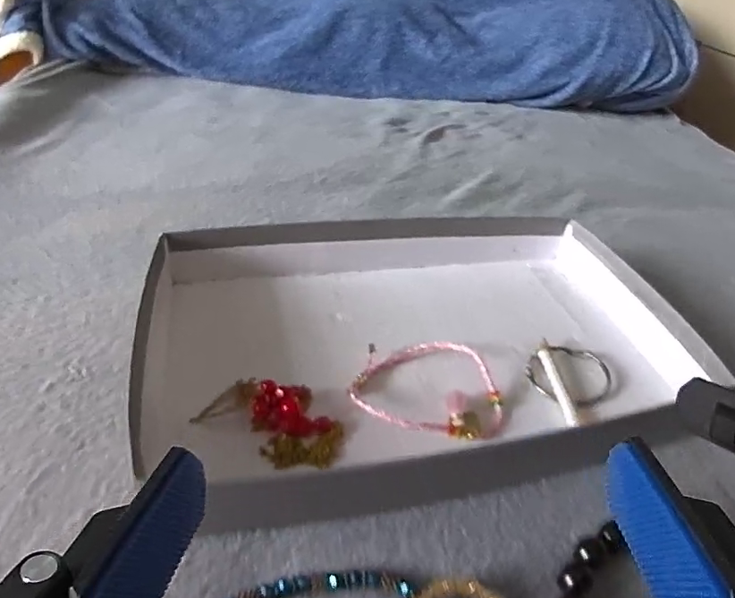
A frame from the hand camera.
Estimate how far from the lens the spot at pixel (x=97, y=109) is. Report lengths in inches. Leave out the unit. 26.3
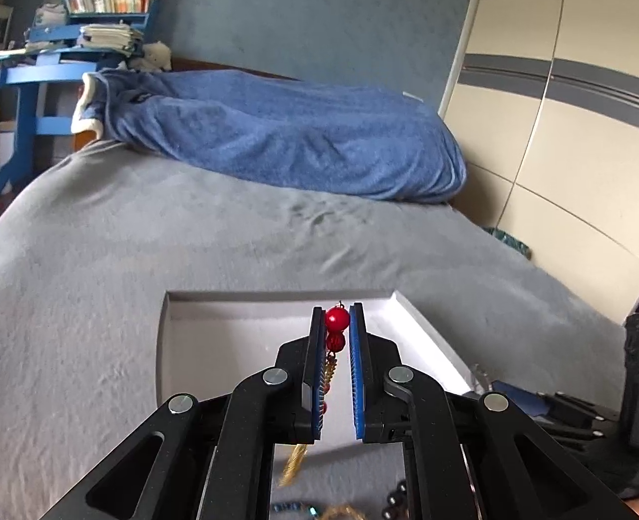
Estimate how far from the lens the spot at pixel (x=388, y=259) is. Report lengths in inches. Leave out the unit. 23.3
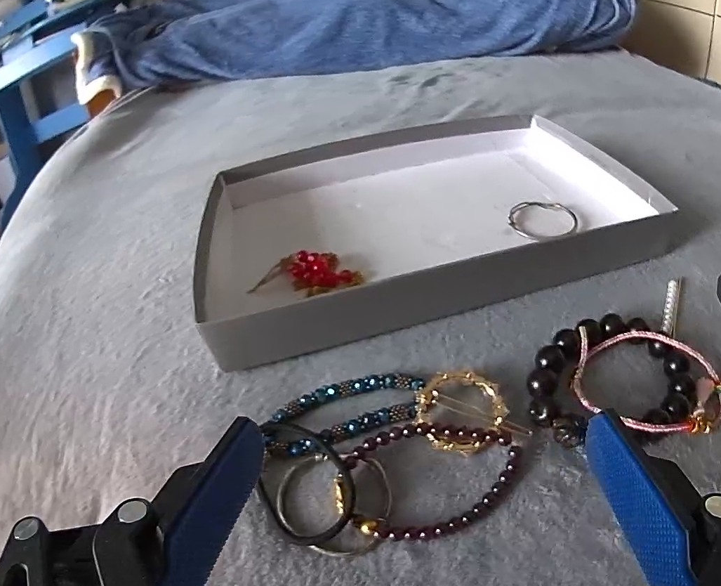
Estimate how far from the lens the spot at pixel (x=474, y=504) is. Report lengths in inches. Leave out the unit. 5.7
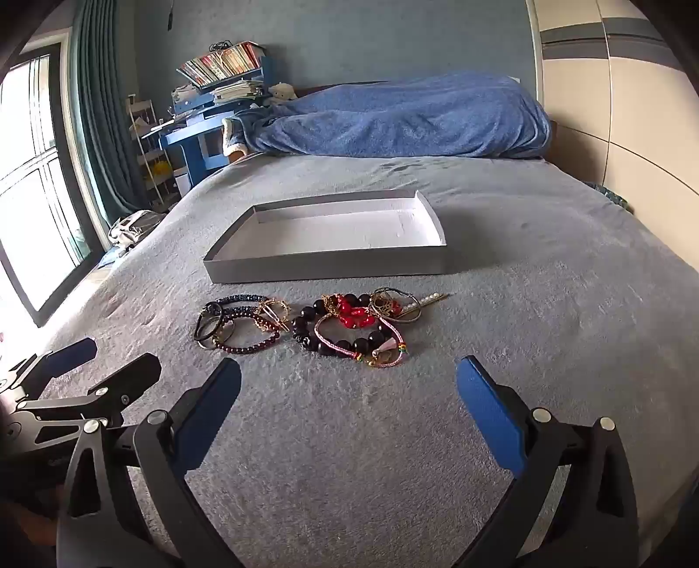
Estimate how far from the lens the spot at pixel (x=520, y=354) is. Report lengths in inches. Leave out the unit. 7.5
